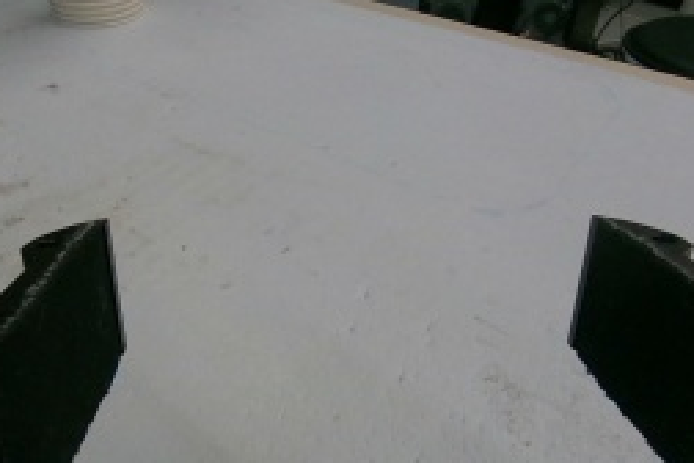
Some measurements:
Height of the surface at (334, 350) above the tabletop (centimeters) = 0.0
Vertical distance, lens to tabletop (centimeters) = 16.4
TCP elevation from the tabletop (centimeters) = 8.3
